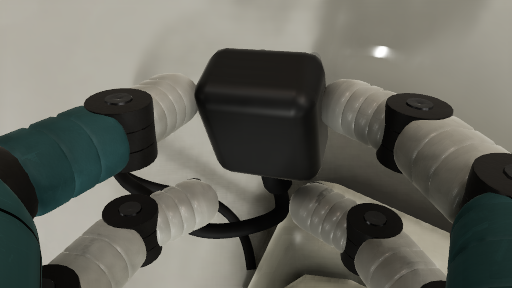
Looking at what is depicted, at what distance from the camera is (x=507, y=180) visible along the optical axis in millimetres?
76

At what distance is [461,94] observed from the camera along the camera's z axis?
0.201m

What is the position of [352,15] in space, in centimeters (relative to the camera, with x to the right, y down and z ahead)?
(4.5, -6.0, 19.7)

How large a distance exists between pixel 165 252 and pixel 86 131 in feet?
0.838

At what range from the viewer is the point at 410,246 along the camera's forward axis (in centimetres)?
11.5

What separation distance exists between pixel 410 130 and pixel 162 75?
68 mm

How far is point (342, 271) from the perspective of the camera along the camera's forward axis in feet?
0.657

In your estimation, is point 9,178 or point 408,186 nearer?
point 9,178

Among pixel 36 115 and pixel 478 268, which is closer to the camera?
pixel 478 268

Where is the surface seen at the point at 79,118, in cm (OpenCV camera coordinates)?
(-3.9, -0.6, 9.3)

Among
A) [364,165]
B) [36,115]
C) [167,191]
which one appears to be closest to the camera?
[167,191]

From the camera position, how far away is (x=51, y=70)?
0.270 m

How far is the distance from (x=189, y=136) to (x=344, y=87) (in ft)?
0.525

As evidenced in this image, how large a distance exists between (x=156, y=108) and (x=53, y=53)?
19.0 centimetres

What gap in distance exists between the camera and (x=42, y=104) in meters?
0.288

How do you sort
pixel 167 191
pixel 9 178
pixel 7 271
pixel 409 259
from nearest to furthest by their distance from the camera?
pixel 7 271 < pixel 9 178 < pixel 409 259 < pixel 167 191

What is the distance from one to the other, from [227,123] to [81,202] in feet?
0.816

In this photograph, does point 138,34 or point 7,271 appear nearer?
point 7,271

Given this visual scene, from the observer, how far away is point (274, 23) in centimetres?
21.1

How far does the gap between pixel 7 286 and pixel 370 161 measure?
8.00 inches

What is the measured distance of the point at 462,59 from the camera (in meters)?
0.193

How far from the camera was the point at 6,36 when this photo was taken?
267 mm

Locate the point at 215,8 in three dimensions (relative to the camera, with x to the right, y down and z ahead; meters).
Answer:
(-0.021, -0.069, 0.216)
